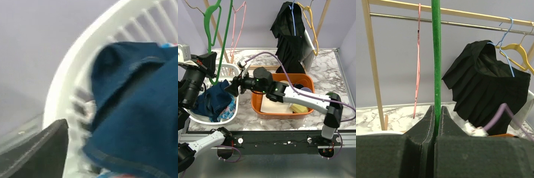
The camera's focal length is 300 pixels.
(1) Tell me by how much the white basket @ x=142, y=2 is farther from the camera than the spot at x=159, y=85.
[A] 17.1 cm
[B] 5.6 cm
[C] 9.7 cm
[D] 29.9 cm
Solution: A
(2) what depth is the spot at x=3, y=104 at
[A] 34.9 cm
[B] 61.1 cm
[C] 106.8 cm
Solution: B
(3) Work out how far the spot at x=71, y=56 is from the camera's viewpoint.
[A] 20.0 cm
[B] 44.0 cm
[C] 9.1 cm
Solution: B
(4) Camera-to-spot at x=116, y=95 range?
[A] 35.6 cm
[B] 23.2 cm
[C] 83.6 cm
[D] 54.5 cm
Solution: A
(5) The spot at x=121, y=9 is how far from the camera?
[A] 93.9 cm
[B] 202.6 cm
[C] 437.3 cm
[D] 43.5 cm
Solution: D
